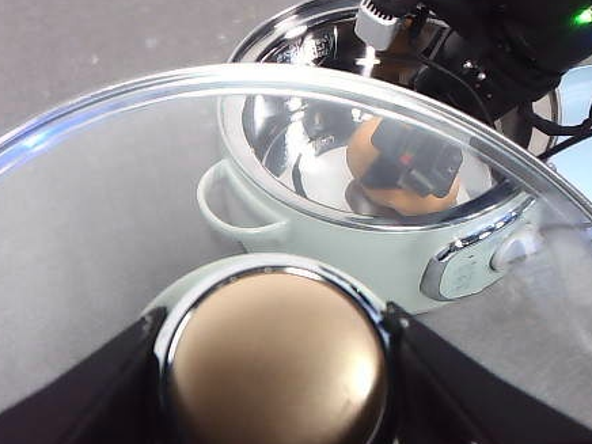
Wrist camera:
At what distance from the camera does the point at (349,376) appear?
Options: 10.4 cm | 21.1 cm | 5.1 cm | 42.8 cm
10.4 cm
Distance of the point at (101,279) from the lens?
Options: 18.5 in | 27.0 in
18.5 in
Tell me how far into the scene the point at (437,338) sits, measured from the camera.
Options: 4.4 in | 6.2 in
4.4 in
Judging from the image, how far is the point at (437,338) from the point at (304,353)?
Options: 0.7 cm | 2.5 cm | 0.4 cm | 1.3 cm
2.5 cm
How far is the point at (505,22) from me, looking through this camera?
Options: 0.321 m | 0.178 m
0.321 m
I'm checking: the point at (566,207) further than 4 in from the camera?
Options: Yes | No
Yes
